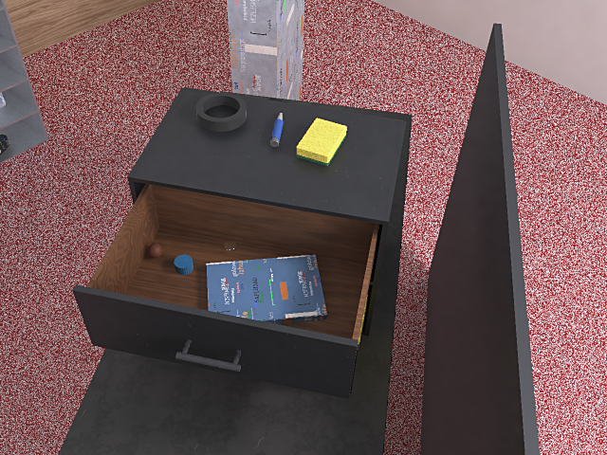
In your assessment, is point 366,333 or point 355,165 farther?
point 366,333

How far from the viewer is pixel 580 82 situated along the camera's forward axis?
10.679ft

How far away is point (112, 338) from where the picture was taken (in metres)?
1.097

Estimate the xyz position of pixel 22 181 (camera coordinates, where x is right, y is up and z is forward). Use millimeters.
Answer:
(-1183, 193, 2724)

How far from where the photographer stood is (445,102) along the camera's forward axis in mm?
3200

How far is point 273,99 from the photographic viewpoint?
1.936 metres

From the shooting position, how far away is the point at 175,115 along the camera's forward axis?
1316mm

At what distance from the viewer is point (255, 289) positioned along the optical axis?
3.942ft

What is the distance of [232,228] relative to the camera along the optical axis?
1285 millimetres

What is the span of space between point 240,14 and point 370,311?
138.5cm

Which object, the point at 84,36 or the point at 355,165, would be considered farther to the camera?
the point at 84,36

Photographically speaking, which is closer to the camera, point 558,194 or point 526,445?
point 526,445

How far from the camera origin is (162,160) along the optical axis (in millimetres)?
1218

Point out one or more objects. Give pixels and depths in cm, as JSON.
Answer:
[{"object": "sponge", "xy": [321, 141], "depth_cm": 122.8}]

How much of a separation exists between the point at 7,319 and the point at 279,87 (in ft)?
4.282

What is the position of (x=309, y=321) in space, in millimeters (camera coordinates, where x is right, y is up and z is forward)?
(11, -171, 1174)

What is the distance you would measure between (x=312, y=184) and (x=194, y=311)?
33.5cm

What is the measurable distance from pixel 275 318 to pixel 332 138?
357mm
